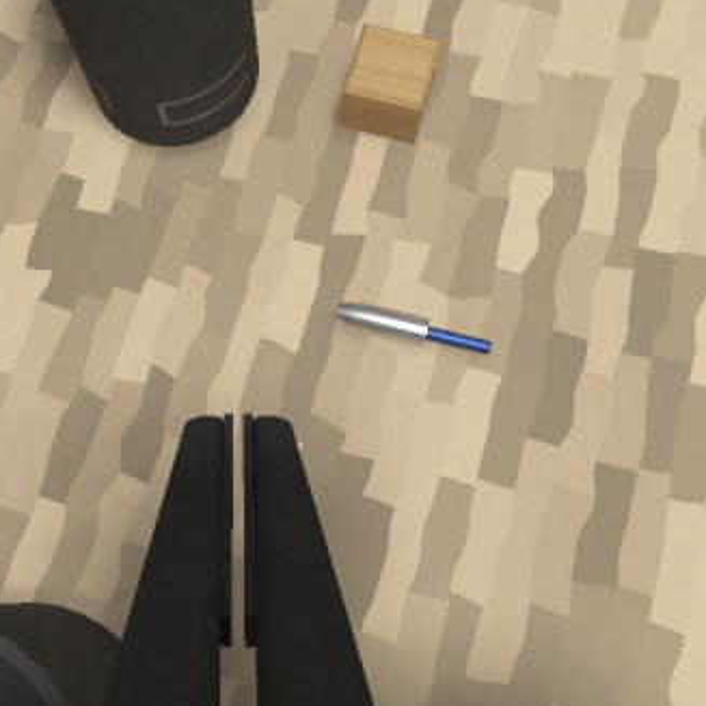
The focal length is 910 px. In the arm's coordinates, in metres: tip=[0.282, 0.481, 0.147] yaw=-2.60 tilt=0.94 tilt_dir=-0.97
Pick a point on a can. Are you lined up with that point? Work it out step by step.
Can: at (152, 14)
Going straight down, the gripper lands at: (286, 528)
Offset right in the picture ≈ -0.028 m
Offset up in the picture ≈ 0.115 m
Picture right, in the arm's axes = (cos(yaw), sin(yaw)) = (cos(-2.60), sin(-2.60)) = (-0.857, -0.516)
Picture up, in the arm's axes = (-sin(yaw), cos(yaw)) = (0.516, -0.857)
Move = offset right × picture right + offset up × picture up = -0.028 × (-0.857, -0.516) + 0.115 × (0.516, -0.857) = (0.083, -0.084) m
Target = tip + move = (0.282, 0.481) + (0.083, -0.084) = (0.365, 0.397) m
Distance to move = √(0.083² + (-0.084)²) = 0.118 m
Lined up (within 0.02 m)? 0.118 ≥ 0.02, so no
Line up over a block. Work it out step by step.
Block: at (389, 83)
Going straight down, the gripper lands at: (286, 528)
Offset right in the picture ≈ 0.032 m
Offset up in the picture ≈ 0.122 m
Picture right, in the arm's axes = (cos(yaw), sin(yaw)) = (cos(-2.60), sin(-2.60)) = (-0.857, -0.516)
Picture up, in the arm's axes = (-sin(yaw), cos(yaw)) = (0.516, -0.857)
Move = offset right × picture right + offset up × picture up = 0.032 × (-0.857, -0.516) + 0.122 × (0.516, -0.857) = (0.036, -0.121) m
Target = tip + move = (0.282, 0.481) + (0.036, -0.121) = (0.318, 0.360) m
Distance to move = √(0.036² + (-0.121)²) = 0.126 m
Lined up before moving (within 0.02 m)? 0.126 ≥ 0.02, so no
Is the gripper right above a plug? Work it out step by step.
Plug: at (402, 327)
Going straight down, the gripper lands at: (286, 528)
Offset right in the picture ≈ 0.034 m
Offset up in the picture ≈ 0.054 m
Picture right, in the arm's axes = (cos(yaw), sin(yaw)) = (cos(-2.60), sin(-2.60)) = (-0.857, -0.516)
Picture up, in the arm's axes = (-sin(yaw), cos(yaw)) = (0.516, -0.857)
Move = offset right × picture right + offset up × picture up = 0.034 × (-0.857, -0.516) + 0.054 × (0.516, -0.857) = (-0.001, -0.064) m
Target = tip + move = (0.282, 0.481) + (-0.001, -0.064) = (0.281, 0.417) m
Distance to move = √((-0.001)² + (-0.064)²) = 0.064 m
Lined up (within 0.02 m)? 0.064 ≥ 0.02, so no
